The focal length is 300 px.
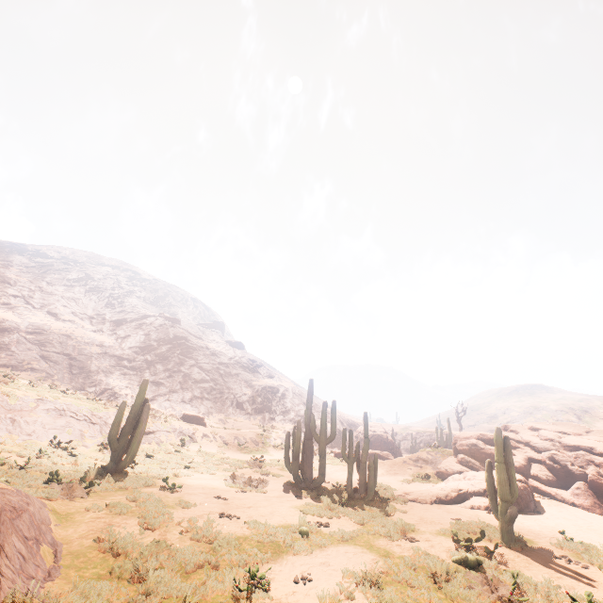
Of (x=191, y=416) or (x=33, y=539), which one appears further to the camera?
(x=191, y=416)

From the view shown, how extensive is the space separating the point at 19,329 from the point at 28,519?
4812 centimetres

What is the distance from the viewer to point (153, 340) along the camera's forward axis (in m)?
53.0

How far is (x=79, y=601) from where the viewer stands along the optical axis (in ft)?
15.2

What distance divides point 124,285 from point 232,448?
211 ft

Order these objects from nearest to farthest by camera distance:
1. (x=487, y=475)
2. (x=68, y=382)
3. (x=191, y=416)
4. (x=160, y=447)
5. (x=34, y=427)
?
(x=487, y=475) < (x=34, y=427) < (x=160, y=447) < (x=191, y=416) < (x=68, y=382)

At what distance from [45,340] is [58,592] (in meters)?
47.5

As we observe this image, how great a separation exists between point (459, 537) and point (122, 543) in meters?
9.81

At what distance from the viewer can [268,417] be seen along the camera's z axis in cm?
4438

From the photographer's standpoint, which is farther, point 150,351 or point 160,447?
point 150,351

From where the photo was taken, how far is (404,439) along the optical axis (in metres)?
58.0

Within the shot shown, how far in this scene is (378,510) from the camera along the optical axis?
12.2m

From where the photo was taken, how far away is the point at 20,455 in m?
13.0

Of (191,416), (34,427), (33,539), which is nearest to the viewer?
(33,539)

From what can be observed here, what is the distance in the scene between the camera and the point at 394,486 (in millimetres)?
18438

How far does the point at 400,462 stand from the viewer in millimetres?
24859

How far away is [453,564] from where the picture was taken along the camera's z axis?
7.53 meters

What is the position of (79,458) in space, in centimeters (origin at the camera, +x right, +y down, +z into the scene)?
(-1027, 726, 1395)

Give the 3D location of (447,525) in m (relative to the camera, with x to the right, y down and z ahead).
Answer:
(5.41, 8.31, 11.20)

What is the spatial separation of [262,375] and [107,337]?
2804cm

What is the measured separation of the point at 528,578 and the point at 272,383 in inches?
1840

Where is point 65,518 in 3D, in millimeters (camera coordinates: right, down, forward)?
(-5718, 5262, 7305)

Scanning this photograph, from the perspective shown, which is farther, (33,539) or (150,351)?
(150,351)
